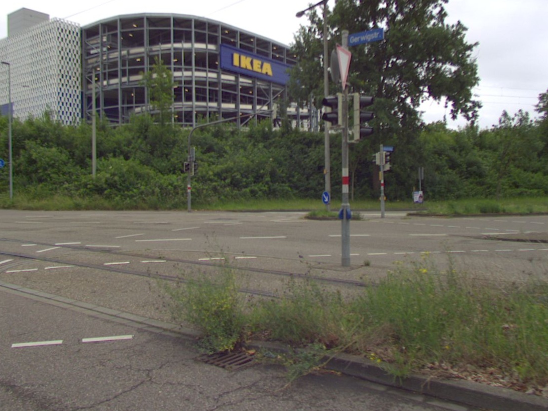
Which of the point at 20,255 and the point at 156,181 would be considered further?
the point at 156,181

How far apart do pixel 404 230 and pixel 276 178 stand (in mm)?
21430

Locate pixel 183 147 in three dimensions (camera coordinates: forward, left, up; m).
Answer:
(41.61, 7.64, 4.72)

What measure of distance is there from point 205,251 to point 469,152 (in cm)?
4636

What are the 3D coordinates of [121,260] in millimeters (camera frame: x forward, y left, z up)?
(10049, 3098, -1089)

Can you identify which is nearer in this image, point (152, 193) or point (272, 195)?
point (152, 193)

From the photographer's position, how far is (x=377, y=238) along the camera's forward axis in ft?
51.2

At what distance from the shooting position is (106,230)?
17.7 metres

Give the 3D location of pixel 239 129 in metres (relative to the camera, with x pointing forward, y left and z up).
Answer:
(46.38, 3.28, 6.90)

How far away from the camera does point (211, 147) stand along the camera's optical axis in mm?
43407

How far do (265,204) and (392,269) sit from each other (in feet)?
92.2

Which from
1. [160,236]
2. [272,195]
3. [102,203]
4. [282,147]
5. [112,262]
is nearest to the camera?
[112,262]

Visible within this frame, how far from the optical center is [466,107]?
4458 centimetres

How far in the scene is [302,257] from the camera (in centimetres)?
1093

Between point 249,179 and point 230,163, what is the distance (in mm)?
1969

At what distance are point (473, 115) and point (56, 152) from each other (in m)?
35.1

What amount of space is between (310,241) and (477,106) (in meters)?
35.1

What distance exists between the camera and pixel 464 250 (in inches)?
492

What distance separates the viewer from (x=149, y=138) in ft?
137

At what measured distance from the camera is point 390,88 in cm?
3982

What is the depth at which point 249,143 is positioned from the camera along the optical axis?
4809 centimetres

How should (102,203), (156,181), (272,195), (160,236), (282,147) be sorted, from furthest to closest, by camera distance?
(282,147), (272,195), (156,181), (102,203), (160,236)

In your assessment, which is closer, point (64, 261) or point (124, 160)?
point (64, 261)
